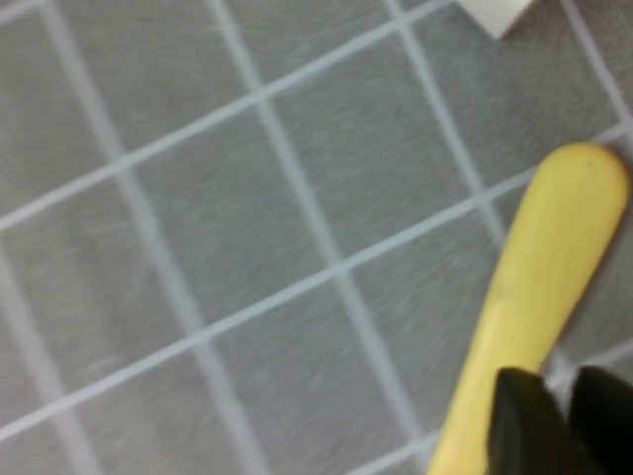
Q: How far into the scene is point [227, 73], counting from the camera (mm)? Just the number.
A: 158
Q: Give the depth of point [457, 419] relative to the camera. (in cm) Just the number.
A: 15.5
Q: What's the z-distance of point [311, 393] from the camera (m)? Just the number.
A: 0.158
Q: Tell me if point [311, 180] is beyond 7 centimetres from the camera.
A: yes
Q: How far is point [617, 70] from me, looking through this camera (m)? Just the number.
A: 0.158
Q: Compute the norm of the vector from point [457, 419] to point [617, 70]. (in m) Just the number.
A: 0.100
